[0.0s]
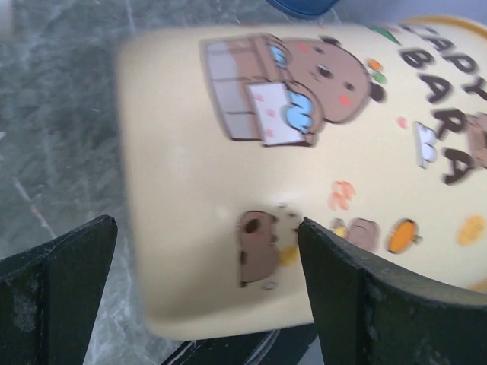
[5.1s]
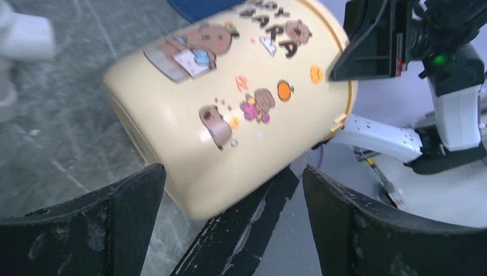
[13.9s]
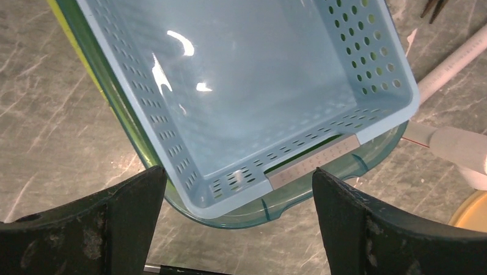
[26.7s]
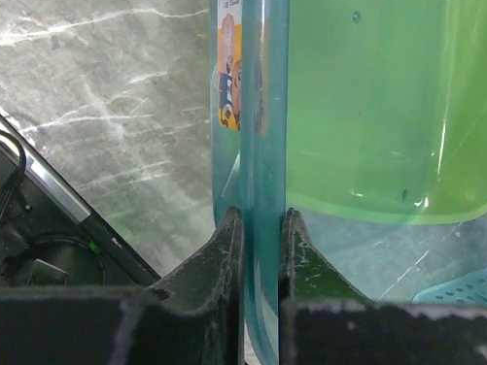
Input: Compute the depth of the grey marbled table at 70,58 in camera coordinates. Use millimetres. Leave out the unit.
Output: 289
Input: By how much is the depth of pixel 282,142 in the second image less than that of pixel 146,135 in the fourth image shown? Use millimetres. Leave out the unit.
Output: 55
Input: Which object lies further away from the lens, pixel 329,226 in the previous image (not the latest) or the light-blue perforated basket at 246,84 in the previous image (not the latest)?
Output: light-blue perforated basket at 246,84 in the previous image (not the latest)
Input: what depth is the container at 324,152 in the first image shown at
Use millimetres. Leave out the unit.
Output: 155
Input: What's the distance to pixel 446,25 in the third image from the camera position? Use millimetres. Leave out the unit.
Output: 370
